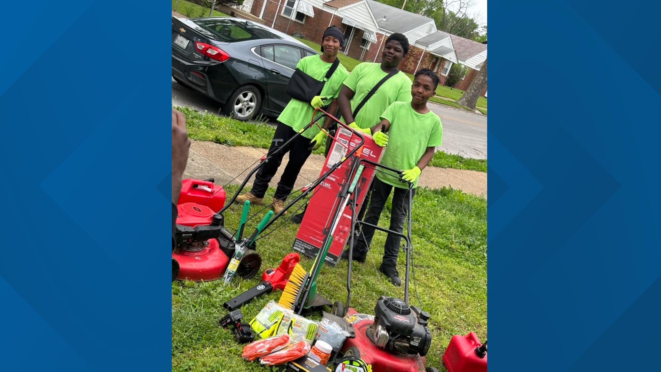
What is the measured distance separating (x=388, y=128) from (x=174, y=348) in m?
2.67

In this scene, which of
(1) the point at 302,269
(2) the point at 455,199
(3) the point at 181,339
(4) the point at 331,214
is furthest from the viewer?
(2) the point at 455,199

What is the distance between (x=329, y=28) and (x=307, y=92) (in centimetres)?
65

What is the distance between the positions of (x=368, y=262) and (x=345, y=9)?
34.8m

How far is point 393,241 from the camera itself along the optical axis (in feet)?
18.1

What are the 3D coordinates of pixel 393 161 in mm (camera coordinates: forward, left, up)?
(5031, -563, 224)

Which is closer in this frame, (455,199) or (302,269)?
(302,269)

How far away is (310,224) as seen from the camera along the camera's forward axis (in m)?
5.36

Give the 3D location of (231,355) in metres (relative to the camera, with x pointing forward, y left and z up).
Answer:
(3.40, 0.60, -1.02)

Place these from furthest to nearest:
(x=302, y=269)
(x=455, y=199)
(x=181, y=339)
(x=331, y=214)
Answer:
(x=455, y=199)
(x=331, y=214)
(x=302, y=269)
(x=181, y=339)

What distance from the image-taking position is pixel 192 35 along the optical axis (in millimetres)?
8562

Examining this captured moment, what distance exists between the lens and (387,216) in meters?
7.34

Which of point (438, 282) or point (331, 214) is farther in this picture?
point (438, 282)

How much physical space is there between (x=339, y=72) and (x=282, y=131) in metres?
0.81

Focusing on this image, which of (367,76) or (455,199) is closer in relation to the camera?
(367,76)

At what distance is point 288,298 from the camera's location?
12.8ft

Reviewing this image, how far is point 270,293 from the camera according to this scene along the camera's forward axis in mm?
4242

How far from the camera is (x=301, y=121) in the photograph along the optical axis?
18.1 feet

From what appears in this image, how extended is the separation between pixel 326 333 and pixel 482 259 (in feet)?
13.0

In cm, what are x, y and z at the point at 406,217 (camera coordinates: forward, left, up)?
(738, -100, -41)

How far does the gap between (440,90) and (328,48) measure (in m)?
35.0

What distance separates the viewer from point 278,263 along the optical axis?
4910 mm

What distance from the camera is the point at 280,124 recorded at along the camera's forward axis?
568cm
